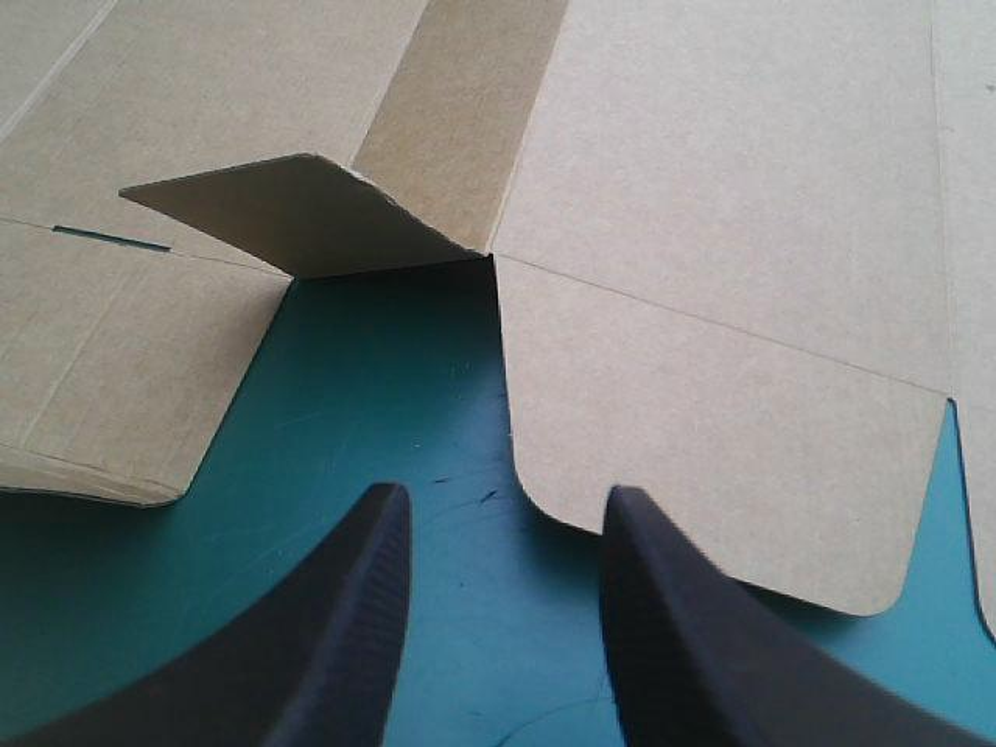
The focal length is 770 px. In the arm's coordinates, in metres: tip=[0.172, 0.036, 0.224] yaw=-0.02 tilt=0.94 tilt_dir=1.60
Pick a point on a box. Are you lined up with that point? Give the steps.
Box: at (716, 234)
Spot straight below the gripper: (526, 694)
Error right in the picture ≈ 0.081 m
Error up in the picture ≈ 0.173 m
Picture right, in the arm's axes = (cos(yaw), sin(yaw)) = (cos(-0.02), sin(-0.02)) = (1.000, -0.020)
Picture up, in the arm's axes = (-sin(yaw), cos(yaw)) = (0.020, 1.000)
Move = error right × picture right + error up × picture up = 0.081 × (1.000, -0.020) + 0.173 × (0.020, 1.000) = (0.084, 0.171) m
New position = tip + move = (0.172, 0.036) + (0.084, 0.171) = (0.256, 0.207) m
Length of the move = √(0.084² + 0.171²) = 0.191 m
Lined up (within 0.02 m)? 0.191 ≥ 0.02, so no
